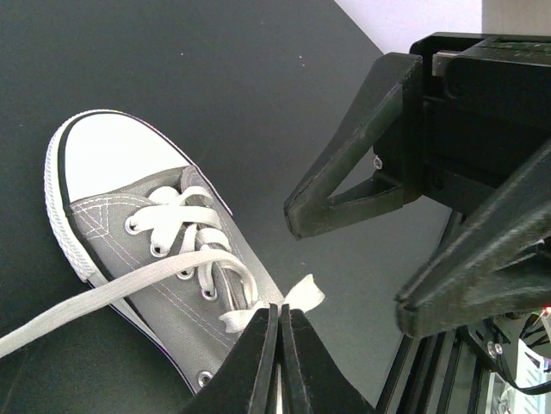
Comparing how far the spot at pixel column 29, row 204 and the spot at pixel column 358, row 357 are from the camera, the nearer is the spot at pixel column 29, row 204.
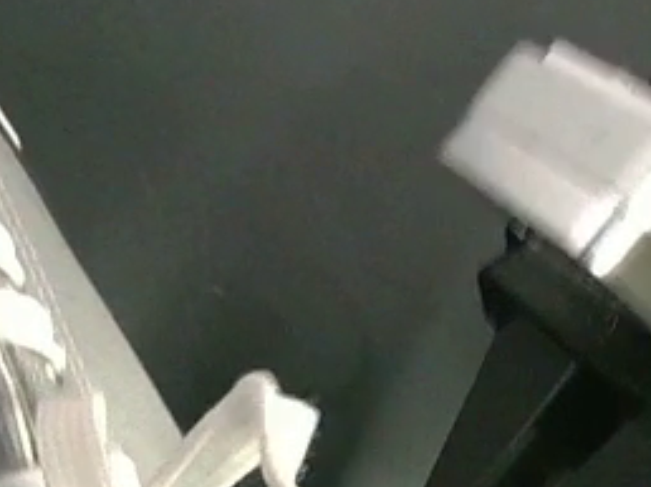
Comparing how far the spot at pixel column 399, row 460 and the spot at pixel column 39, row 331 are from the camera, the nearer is the spot at pixel column 39, row 331.
